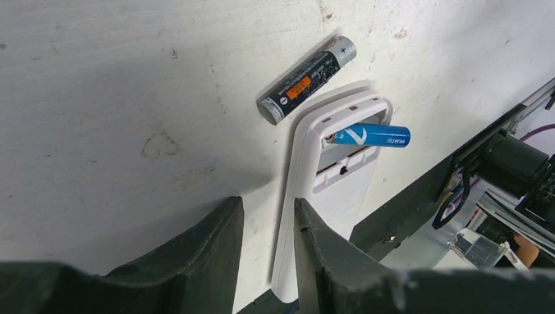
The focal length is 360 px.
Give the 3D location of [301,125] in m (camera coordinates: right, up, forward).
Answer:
(0.010, 0.013, 0.144)

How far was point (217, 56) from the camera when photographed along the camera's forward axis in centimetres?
10.4

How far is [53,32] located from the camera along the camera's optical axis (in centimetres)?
7.3

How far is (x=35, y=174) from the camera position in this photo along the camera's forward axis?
87mm

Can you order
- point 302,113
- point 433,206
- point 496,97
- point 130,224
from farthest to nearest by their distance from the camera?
point 433,206 > point 496,97 > point 302,113 > point 130,224

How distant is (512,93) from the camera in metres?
0.393

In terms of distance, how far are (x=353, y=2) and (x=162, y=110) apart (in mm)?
80

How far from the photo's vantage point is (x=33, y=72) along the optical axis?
7.5 cm

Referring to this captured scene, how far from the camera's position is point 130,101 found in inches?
3.69

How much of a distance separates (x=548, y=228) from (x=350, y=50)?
1.214ft

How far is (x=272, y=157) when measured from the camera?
5.95 inches

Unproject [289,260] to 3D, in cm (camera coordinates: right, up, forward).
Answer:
(0.7, -5.7, 19.3)

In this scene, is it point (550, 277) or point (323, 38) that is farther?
point (323, 38)

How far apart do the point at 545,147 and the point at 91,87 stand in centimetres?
79.0

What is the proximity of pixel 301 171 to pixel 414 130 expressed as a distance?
5.24 inches

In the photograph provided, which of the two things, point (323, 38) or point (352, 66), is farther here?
point (352, 66)

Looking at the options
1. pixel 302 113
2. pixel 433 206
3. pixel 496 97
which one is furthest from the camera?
pixel 433 206

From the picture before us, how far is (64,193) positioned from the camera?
0.095 metres

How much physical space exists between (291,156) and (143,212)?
65 mm

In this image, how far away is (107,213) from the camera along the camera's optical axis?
108mm

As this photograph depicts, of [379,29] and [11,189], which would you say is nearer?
[11,189]

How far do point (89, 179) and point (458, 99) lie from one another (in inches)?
10.63

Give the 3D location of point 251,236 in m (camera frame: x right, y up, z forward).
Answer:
(-0.013, -0.040, 0.177)
